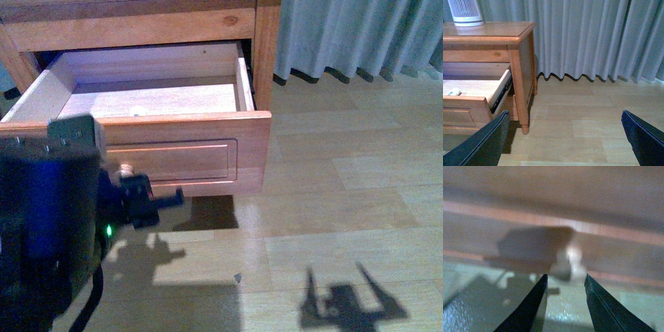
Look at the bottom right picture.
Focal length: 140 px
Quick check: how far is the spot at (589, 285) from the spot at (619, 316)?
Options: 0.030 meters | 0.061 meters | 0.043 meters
0.030 meters
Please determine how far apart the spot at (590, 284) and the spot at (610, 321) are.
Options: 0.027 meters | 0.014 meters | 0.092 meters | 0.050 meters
0.027 meters
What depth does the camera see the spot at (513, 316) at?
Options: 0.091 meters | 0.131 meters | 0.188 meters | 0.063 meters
0.063 meters
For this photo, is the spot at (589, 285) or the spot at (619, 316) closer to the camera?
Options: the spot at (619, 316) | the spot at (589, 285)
the spot at (619, 316)
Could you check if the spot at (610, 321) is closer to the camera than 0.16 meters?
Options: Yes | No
Yes
